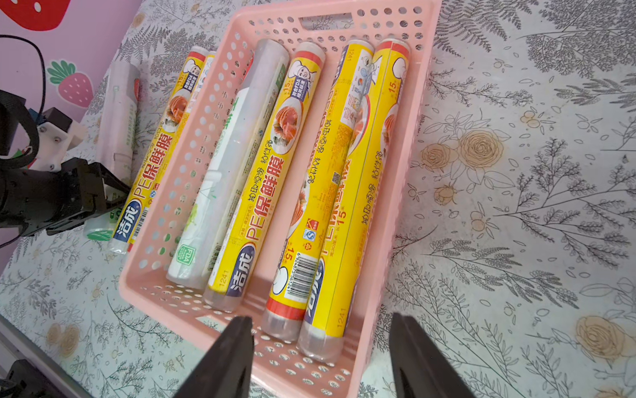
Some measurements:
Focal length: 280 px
Let me know the depth of the point at (198, 129). Answer in meters. Leave out the unit.
0.341
Distance from camera to the point at (621, 266): does it exceed 0.1 m? Write 1 for yes and 0 for no.
1
Does the point at (299, 74) fall at a range of less than 0.2 m from the camera? Write 1 for yes and 0 for no.
0
How far is the point at (219, 287) to the point at (415, 356)? Answer in meters. Leave out the unit.
0.264
The point at (219, 287) or the point at (307, 147), which one's closer?
point at (219, 287)
Could you figure out which of the point at (590, 136) and the point at (415, 356) is farther away?
point at (590, 136)
Find the real distance, not the image one, between the point at (307, 147) and the point at (621, 266). Answer in meters. Leave out the unit.
0.302
